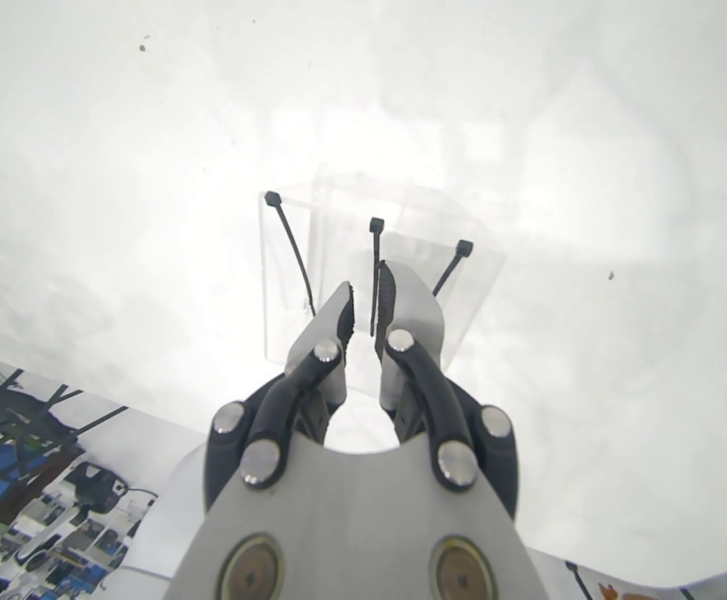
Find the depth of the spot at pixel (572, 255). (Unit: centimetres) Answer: Around 12.1 cm
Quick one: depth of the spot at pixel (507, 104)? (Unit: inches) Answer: Around 3.9 in
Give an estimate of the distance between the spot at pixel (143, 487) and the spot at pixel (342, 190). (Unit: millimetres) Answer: Around 5161 mm
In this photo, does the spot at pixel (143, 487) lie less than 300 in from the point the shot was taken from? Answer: Yes
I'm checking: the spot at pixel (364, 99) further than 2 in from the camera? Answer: Yes
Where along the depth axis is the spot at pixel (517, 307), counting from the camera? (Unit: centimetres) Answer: Around 13.9 cm
